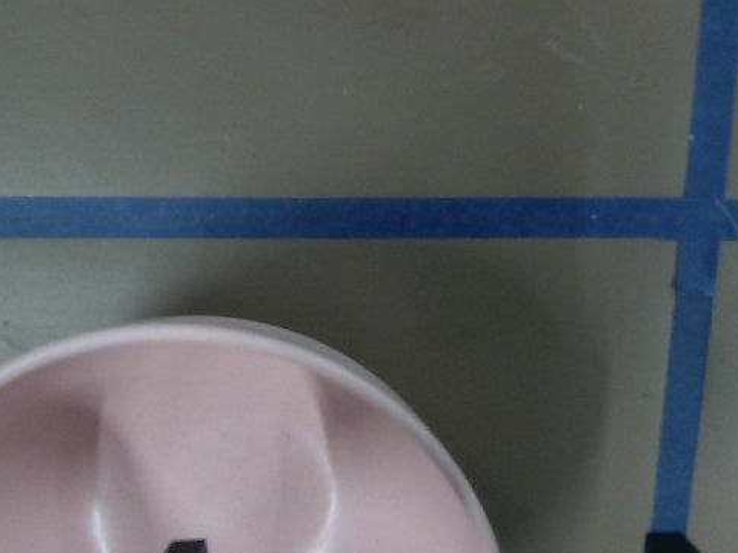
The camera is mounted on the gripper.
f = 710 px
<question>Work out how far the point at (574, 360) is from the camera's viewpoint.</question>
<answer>17.9 centimetres</answer>
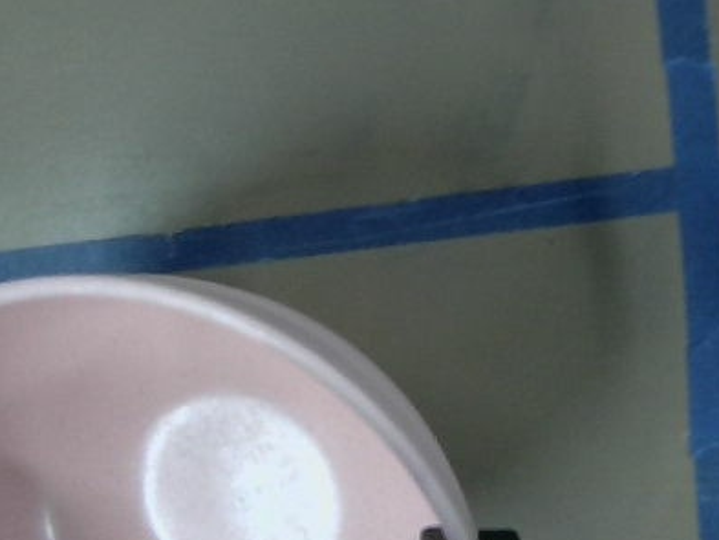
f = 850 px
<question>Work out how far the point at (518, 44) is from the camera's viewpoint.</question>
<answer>17.6 centimetres</answer>
